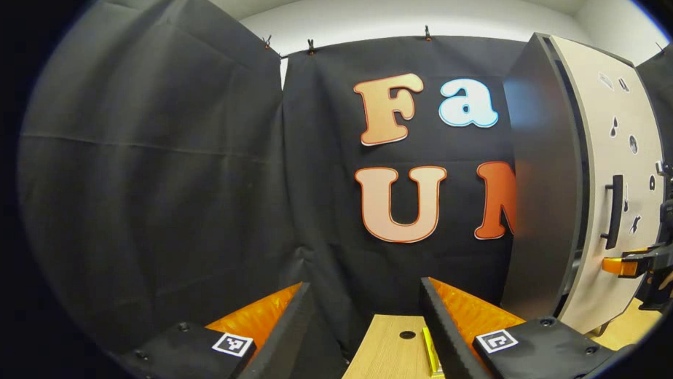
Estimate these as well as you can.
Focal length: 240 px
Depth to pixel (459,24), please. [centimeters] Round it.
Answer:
77 centimeters
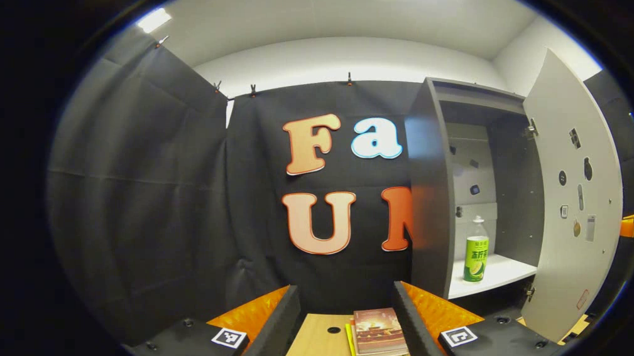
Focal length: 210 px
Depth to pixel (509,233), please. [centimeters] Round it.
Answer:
46 centimeters
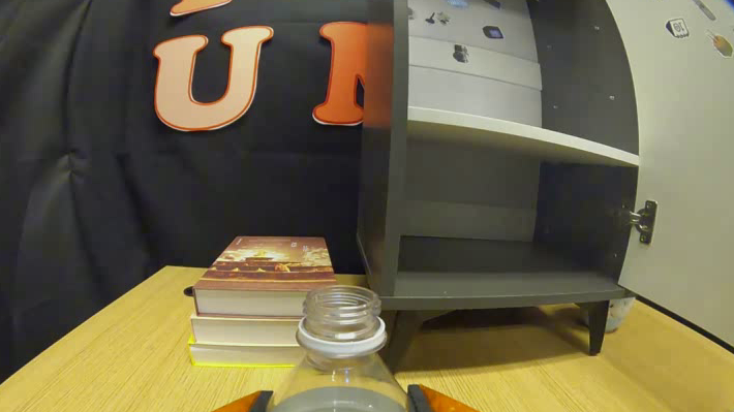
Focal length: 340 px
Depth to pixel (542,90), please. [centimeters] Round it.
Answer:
62 centimeters
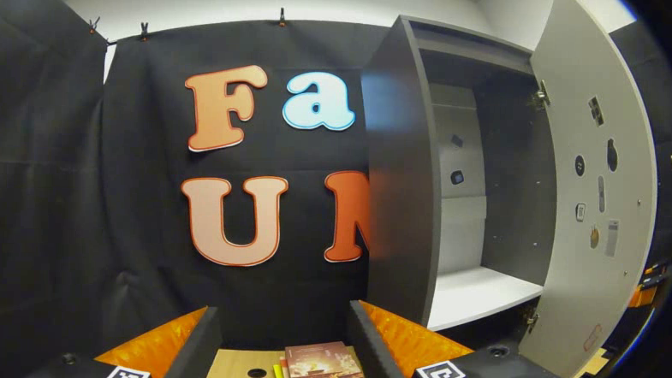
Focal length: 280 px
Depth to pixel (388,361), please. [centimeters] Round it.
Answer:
9 centimeters
